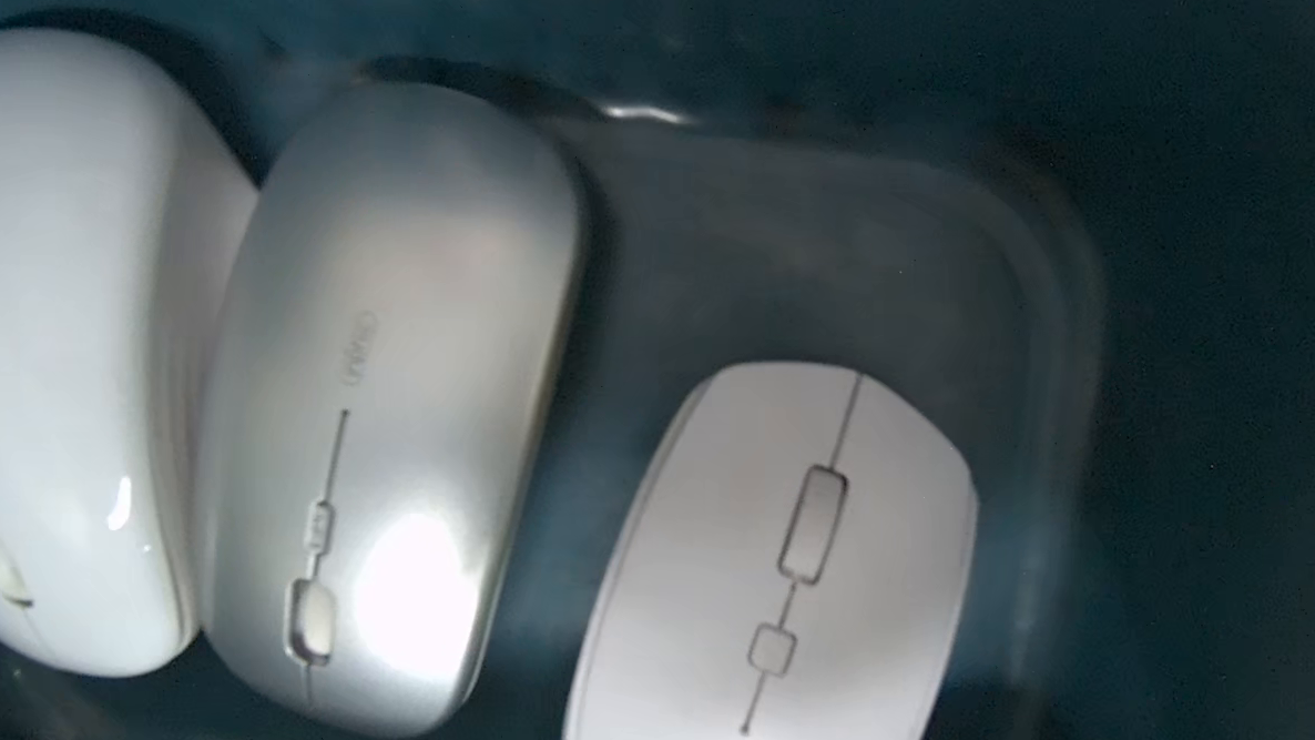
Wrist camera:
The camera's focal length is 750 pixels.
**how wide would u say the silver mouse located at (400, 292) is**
Approximately 5.3 centimetres.

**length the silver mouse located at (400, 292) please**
Approximately 10.2 centimetres.

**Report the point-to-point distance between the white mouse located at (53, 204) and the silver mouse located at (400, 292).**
Approximately 5.4 centimetres.

